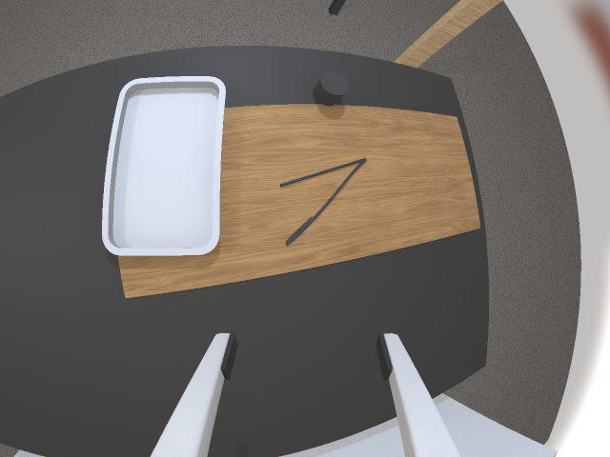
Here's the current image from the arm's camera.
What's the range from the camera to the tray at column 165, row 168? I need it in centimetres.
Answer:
around 28 centimetres
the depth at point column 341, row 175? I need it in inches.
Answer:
around 13 inches
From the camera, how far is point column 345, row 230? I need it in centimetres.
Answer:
around 34 centimetres
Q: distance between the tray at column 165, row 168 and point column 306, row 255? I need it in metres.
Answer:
around 0.20 metres
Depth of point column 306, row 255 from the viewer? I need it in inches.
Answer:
around 13 inches
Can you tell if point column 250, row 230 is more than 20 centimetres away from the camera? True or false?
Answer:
true
